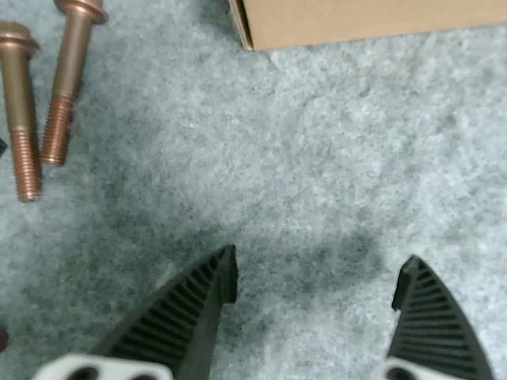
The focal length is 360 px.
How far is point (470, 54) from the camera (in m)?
0.14
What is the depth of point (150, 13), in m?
0.15
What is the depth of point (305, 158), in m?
0.14
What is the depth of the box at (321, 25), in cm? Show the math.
Real span ≈ 9.6 cm
Opposite edges: (234, 25), (480, 25)
Apparent span = 480 − 234 = 246 px
Distance = focal length × real span ÷ apparent span = 360 × 9.6 ÷ 246 = 14.0 cm
